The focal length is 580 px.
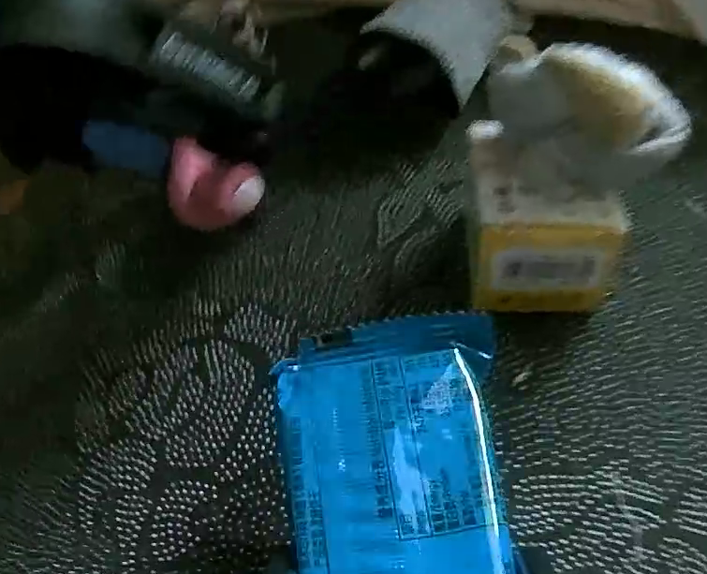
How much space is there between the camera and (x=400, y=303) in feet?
0.75

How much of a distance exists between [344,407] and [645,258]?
175 mm

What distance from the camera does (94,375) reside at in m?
0.23

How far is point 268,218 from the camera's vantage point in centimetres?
27.3

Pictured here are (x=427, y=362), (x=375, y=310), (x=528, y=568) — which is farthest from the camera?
(x=375, y=310)

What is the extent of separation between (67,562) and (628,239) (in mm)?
271

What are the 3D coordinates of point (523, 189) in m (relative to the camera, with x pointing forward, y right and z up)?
(0.183, 0.055, 0.034)

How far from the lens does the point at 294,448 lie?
11.7 centimetres

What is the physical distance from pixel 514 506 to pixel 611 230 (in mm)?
97

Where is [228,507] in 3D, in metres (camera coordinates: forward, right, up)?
(0.188, -0.045, -0.076)

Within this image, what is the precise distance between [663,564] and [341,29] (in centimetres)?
37.3

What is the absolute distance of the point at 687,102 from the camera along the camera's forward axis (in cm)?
30.1

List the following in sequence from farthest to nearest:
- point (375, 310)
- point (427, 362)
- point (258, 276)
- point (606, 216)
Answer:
point (258, 276) > point (375, 310) > point (606, 216) > point (427, 362)

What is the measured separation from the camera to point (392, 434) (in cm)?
11.3

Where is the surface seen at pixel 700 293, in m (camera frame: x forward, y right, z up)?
(0.216, 0.148, 0.004)

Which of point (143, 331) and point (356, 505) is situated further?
point (143, 331)

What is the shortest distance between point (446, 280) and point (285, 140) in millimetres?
131

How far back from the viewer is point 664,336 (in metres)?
0.21

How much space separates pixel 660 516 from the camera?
0.537ft

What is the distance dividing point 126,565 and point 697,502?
207 millimetres

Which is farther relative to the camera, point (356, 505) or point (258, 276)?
point (258, 276)

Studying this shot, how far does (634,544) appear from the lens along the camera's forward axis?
15.9cm
